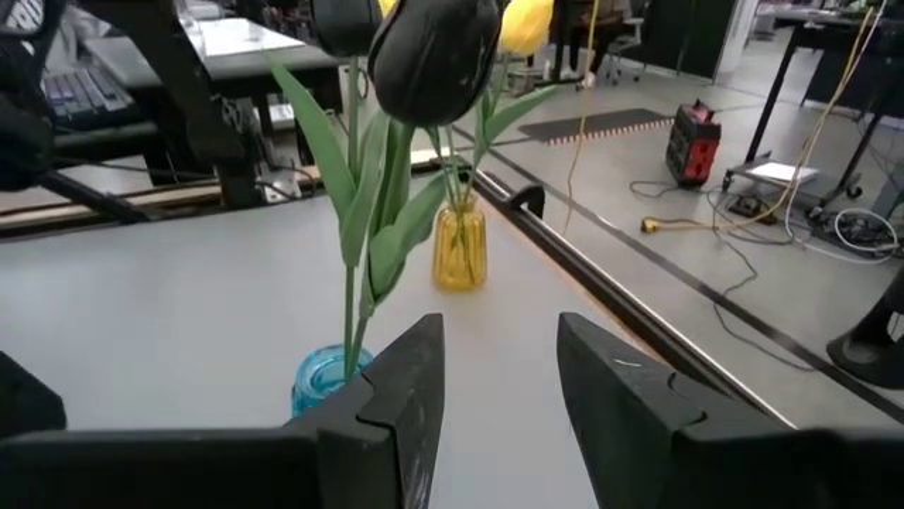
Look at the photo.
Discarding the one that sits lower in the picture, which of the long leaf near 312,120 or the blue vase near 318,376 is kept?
the long leaf

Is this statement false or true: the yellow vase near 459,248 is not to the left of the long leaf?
true

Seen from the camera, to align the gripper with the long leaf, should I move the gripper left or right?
left

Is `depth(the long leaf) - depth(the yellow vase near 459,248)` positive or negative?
negative

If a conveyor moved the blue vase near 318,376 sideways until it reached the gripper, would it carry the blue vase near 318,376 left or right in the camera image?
right

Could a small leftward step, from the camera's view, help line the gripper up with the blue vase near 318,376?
yes

